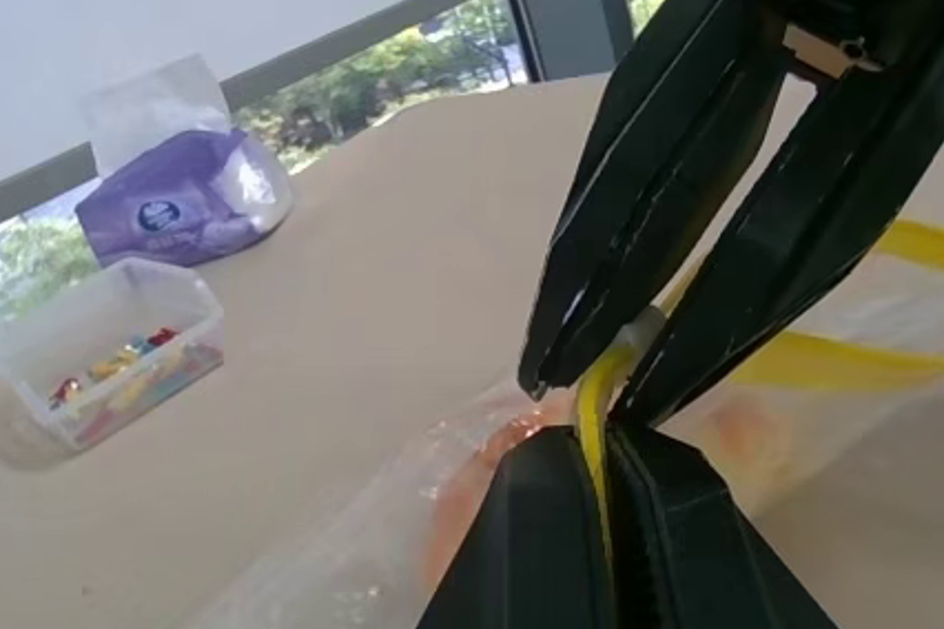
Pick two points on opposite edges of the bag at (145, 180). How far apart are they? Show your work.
True span ~ 10.9 cm
Edges: (76, 208), (253, 138)
Apparent span = sqrt((253 - 76)**2 + (208 - 138)**2) = 190 px
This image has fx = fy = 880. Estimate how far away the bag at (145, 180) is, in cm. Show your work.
Distance = focal length * true span / apparent span = 880 * 10.9 / 190 = 50.5 cm
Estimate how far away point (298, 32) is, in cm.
86.8
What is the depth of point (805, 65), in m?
0.117
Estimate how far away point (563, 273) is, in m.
0.108
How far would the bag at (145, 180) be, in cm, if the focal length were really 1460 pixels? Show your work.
Distance = focal length * true span / apparent span = 1460 * 10.9 / 190 = 83.8 cm
